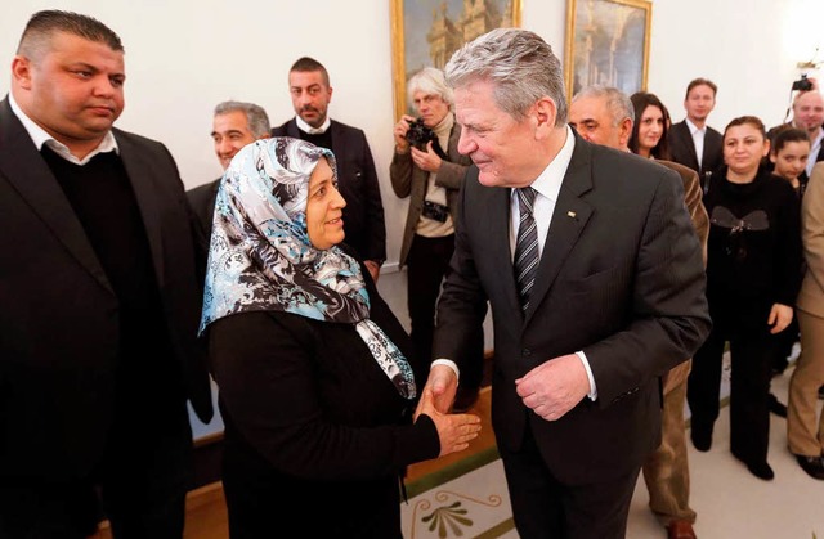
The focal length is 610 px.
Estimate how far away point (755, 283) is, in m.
2.18
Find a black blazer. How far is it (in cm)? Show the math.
Location: (585, 305)
Edges: (572, 483), (595, 146)
Size in the image = √((595 - 572)² + (483 - 146)²) = 338 px
Physical size ≈ 67.8 cm
Depth = focal length · physical size / size in the image = 610 · 67.8 / 338 = 122.4 cm
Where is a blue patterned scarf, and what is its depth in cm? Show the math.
Location: (285, 251)
Edges: (228, 169), (408, 398)
Size in the image = √((408 - 228)² + (398 - 169)²) = 291 px
Physical size ≈ 56.9 cm
Depth = focal length · physical size / size in the image = 610 · 56.9 / 291 = 119.3 cm
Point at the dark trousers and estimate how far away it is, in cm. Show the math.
Location: (426, 302)
Edges: (416, 234), (461, 386)
Size in the image = √((461 - 416)² + (386 - 234)²) = 159 px
Physical size ≈ 75.0 cm
Depth = focal length · physical size / size in the image = 610 · 75.0 / 159 = 287.7 cm
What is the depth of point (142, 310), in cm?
160.1
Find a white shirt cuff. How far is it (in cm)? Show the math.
Location: (589, 374)
Edges: (581, 351), (595, 398)
Size in the image = √((595 - 581)² + (398 - 351)²) = 49 px
Physical size ≈ 9.5 cm
Depth = focal length · physical size / size in the image = 610 · 9.5 / 49 = 118.3 cm
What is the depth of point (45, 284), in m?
1.39
